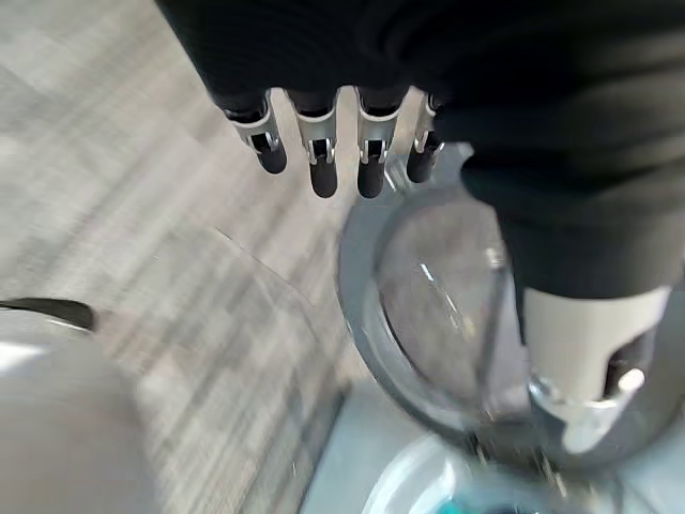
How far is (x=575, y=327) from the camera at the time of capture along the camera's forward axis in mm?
90

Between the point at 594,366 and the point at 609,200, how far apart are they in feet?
0.209

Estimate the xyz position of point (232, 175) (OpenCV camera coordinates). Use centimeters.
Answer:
(-25.1, -21.7, 72.0)

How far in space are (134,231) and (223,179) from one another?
0.206 meters

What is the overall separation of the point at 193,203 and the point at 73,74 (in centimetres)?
27.7

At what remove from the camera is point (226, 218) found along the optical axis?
69.7 cm

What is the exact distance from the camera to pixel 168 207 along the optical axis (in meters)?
0.625

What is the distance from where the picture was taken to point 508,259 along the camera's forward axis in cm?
9.5

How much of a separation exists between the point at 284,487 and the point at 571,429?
2.326 ft

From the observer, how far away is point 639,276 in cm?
7.6

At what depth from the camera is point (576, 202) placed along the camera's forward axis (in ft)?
0.200

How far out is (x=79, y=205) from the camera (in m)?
0.538

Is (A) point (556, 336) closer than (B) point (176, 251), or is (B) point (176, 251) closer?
(A) point (556, 336)

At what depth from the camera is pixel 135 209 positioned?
23.20 inches

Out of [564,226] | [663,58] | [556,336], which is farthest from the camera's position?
[556,336]

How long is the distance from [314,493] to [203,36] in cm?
81.1

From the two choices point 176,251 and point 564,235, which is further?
point 176,251

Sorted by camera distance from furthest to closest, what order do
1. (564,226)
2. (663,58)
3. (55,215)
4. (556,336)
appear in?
(55,215)
(556,336)
(564,226)
(663,58)

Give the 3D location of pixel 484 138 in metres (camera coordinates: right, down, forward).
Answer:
(0.025, -0.026, 0.064)

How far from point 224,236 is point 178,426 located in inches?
14.40

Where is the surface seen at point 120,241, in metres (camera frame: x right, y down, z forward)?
(-0.387, -0.059, 0.567)

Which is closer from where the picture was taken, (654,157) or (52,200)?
(654,157)

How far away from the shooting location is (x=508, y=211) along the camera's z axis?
0.071 meters
